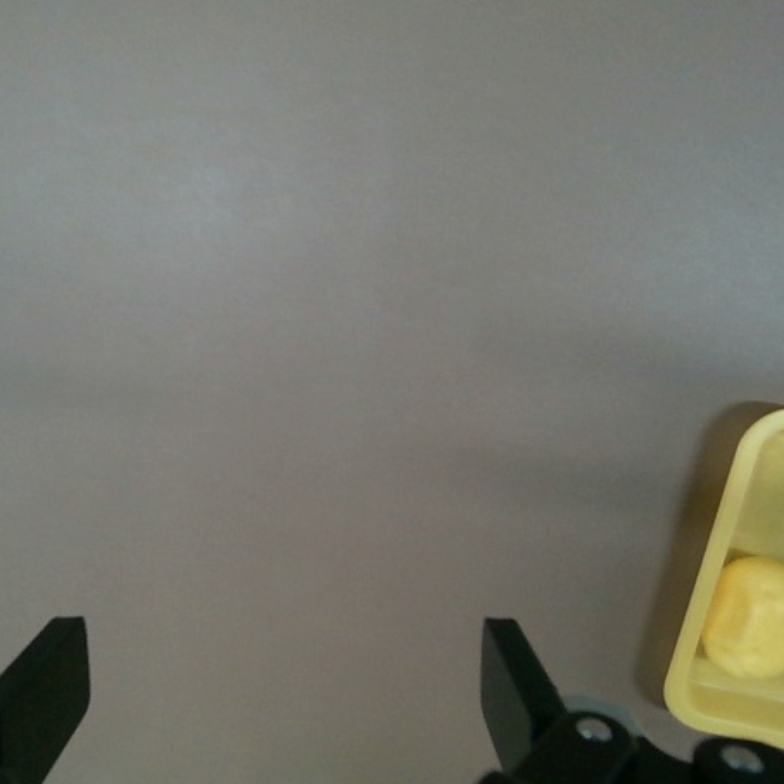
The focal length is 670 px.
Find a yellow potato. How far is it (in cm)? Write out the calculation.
Pixel: (758, 617)
Edge pixels: (739, 675), (777, 562)
Apparent span = sqrt((777 - 739)^2 + (675 - 562)^2) = 119 px
True span: about 8.7 cm
Distance from the camera = focal length * true span / apparent span = 670 * 8.7 / 119 = 49.0 cm
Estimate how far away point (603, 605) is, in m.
0.532
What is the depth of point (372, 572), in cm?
55.6
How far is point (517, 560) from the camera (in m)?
0.535
